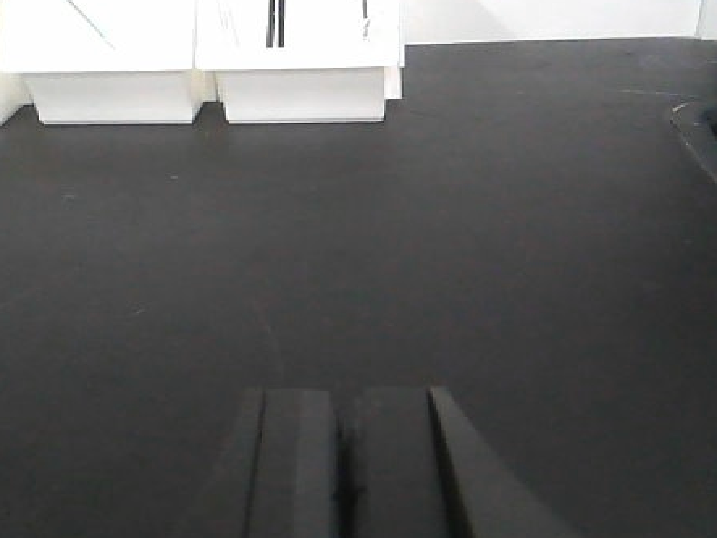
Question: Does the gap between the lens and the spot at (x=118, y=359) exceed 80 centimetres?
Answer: no

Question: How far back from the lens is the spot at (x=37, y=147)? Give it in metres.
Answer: Roughly 0.647 metres from the viewpoint.

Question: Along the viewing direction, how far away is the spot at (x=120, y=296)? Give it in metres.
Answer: It's 0.458 metres away.

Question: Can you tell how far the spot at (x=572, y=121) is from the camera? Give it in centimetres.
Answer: The camera is 66.0 centimetres from the spot at (x=572, y=121).

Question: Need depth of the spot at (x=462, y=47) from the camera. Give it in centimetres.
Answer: Roughly 84.7 centimetres from the viewpoint.

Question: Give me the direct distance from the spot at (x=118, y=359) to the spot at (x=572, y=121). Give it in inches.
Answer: Just about 16.7 inches.

